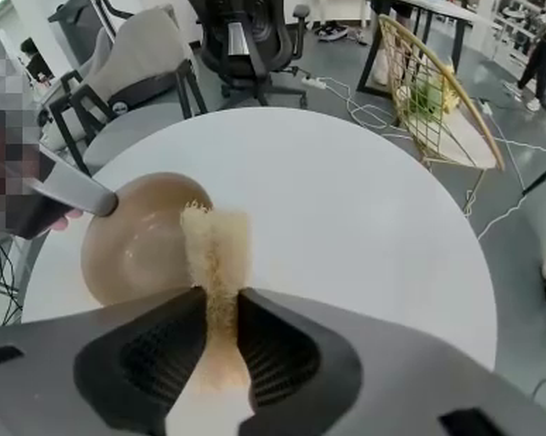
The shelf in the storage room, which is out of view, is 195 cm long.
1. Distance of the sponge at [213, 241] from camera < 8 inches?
Yes.
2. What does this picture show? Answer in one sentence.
It shows a gripper holding a pale, rough-textured item above a white table in a room with chairs and cables.
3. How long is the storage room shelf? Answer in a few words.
195 cm long
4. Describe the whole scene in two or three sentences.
A gripper holds a pale, fibrous, sponge-like item over a white table, next to a tan bowl. Several chairs stand around the table on a grey floor, including one with a gold wire back. White cables run across the floor behind it.
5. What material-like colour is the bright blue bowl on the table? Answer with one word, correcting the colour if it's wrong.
Tan
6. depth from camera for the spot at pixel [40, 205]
The spot at pixel [40, 205] appears at a camera distance of 4.5 inches.
